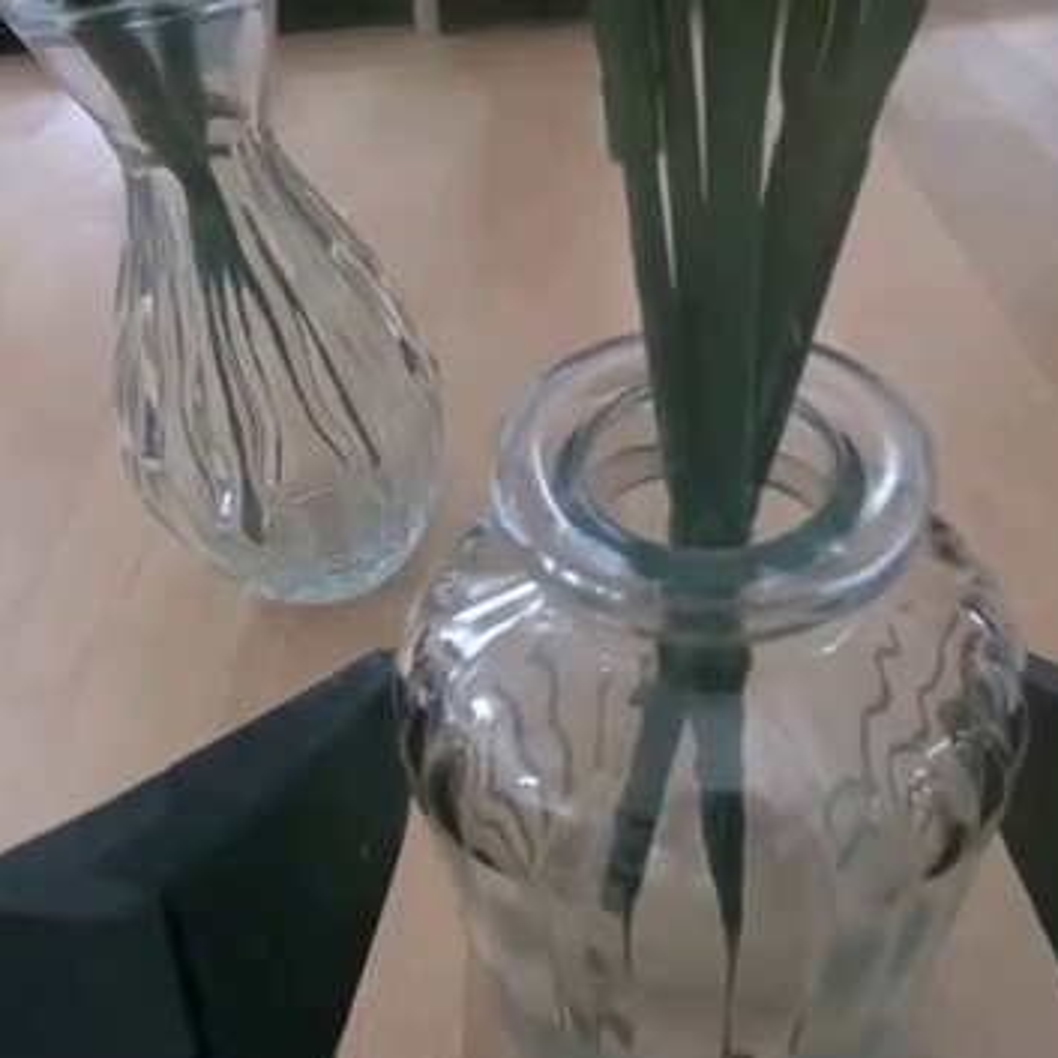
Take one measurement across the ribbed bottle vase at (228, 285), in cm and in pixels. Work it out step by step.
True size ≈ 4.5 cm
Opposite edges: (114, 317), (368, 247)
Size in the image = sqrt((368 - 114)^2 + (317 - 247)^2) = 263 px
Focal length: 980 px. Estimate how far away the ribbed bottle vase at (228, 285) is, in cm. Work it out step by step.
Distance from the camera = focal length * true size / size in the image = 980 * 4.5 / 263 = 16.8 cm
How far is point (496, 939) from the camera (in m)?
0.100
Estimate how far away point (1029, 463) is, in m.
0.219
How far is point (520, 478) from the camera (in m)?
0.092
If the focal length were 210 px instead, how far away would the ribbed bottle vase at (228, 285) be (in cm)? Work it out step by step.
Distance from the camera = focal length * true size / size in the image = 210 * 4.5 / 263 = 3.6 cm
